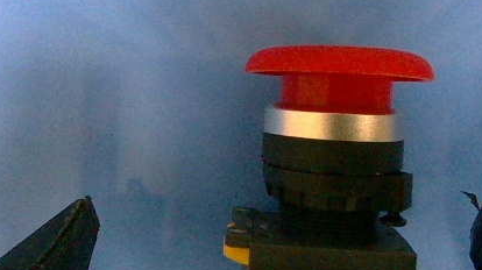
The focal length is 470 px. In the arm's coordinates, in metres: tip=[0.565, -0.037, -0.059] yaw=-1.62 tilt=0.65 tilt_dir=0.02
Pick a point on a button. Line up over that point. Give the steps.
Button: at (335, 215)
Going straight down, the gripper lands at: (276, 203)
Error right in the image ~ 0.010 m
Error up in the image ~ -0.002 m
Image right, in the arm's axes = (cos(yaw), sin(yaw)) = (cos(-1.62), sin(-1.62)) = (-0.049, -0.999)
Image up, in the arm's axes = (-sin(yaw), cos(yaw)) = (0.999, -0.049)
Move = error right * image right + error up * image up = 0.010 * (-0.049, -0.999) + (-0.002) * (0.999, -0.049) = (-0.002, -0.010) m
Target = tip + move = (0.565, -0.037) + (-0.002, -0.010) = (0.563, -0.047) m
Distance to move = sqrt((-0.002)**2 + (-0.010)**2) = 0.010 m
Already lined up (within 0.02 m)? 0.010 < 0.02, so yes
